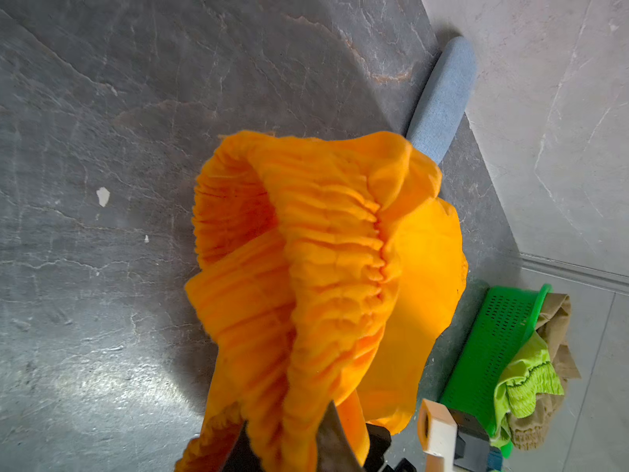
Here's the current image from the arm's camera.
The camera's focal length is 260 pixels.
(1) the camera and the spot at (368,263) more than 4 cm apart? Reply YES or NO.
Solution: YES
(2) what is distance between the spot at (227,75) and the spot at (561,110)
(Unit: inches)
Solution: 18 in
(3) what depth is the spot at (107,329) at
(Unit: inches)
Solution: 6 in
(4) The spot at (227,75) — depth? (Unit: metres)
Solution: 0.18 m
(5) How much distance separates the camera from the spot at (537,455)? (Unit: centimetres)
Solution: 73 cm
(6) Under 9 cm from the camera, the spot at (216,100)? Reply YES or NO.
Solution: NO
